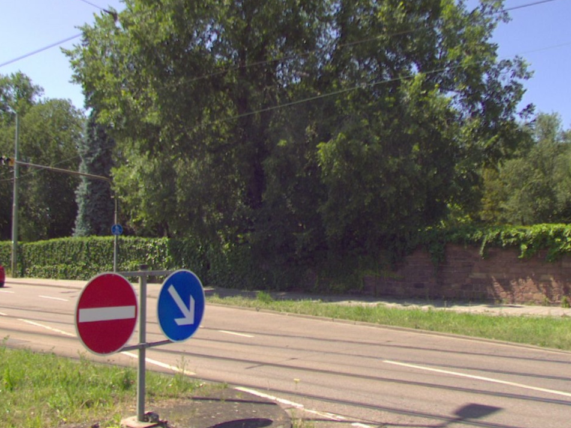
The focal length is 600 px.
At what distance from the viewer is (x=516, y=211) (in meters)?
68.4

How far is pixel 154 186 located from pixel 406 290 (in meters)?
11.1

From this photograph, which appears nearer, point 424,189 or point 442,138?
point 424,189

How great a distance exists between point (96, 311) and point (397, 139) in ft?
38.0

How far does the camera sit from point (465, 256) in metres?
20.4

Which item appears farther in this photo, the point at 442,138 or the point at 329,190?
the point at 442,138

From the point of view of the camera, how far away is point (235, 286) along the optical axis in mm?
26027

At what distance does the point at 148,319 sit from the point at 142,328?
2.20 meters

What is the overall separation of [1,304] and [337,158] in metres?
12.7

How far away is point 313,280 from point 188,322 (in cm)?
971

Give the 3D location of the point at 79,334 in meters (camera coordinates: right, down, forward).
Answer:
(-4.35, 2.46, 12.29)

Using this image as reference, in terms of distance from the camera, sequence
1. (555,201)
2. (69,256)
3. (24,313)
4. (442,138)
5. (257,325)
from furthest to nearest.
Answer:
1. (555,201)
2. (69,256)
3. (442,138)
4. (24,313)
5. (257,325)

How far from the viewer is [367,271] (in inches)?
887

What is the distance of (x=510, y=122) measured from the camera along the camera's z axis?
2311 centimetres

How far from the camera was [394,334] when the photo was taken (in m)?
12.8

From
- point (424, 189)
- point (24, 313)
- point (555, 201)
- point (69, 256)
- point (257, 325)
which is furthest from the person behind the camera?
point (555, 201)

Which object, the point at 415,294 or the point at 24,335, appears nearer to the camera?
the point at 24,335

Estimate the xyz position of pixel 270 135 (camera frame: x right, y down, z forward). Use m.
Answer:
(-0.60, -2.86, 22.77)

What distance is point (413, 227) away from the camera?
21.3 meters

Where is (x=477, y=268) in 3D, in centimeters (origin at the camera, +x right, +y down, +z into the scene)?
(630, 177, 2018)

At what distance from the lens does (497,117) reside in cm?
2330

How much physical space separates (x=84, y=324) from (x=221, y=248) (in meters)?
10.7

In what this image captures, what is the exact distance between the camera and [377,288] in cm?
2233
